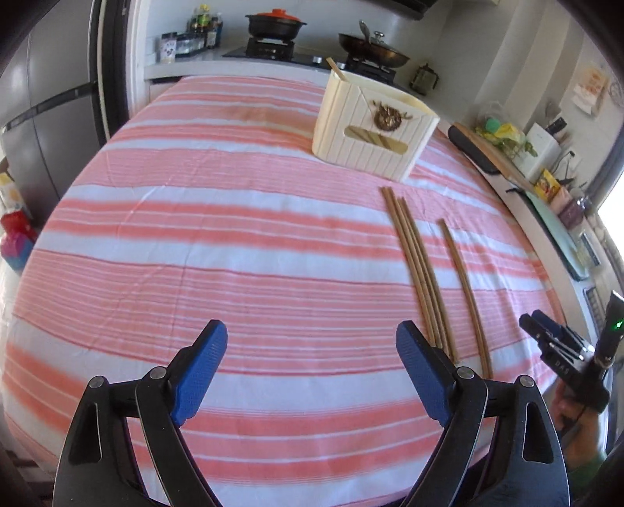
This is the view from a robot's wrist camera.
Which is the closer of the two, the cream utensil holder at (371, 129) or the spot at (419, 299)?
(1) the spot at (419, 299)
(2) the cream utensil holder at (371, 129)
1

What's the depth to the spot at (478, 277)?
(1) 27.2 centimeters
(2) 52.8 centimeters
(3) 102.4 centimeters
1

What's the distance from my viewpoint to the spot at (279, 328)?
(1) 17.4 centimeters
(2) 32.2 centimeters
1

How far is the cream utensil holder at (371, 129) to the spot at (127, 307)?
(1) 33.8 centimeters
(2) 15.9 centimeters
1

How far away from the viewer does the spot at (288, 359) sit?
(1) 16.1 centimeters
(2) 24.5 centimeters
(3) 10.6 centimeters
1

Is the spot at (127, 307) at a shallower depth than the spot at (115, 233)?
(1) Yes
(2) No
1

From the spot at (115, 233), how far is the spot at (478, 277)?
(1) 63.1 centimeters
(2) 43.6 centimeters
2

